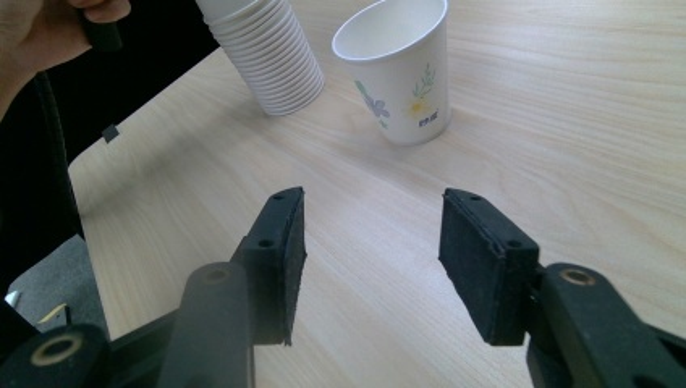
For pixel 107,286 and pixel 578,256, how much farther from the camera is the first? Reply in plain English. Along the optical axis, pixel 107,286 lies beyond pixel 578,256 by 119 mm.
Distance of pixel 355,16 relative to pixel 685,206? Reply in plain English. The straight-line distance between pixel 685,206 and pixel 355,16 is 209 mm.
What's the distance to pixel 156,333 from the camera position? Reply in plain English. The camera is separated from pixel 156,333 by 65 mm.
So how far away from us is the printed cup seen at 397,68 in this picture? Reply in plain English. The printed cup seen at 397,68 has a depth from the camera of 199 mm.
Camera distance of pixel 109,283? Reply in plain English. The camera is separated from pixel 109,283 by 288 mm.
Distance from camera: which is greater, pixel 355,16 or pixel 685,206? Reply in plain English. Given pixel 355,16 and pixel 685,206, the farther one from the lens is pixel 355,16.
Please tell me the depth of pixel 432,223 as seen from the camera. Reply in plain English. The estimated depth of pixel 432,223 from the camera is 209 mm.
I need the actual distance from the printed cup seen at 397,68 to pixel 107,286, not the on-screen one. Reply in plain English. distance from the printed cup seen at 397,68 to pixel 107,286 is roughly 282 mm
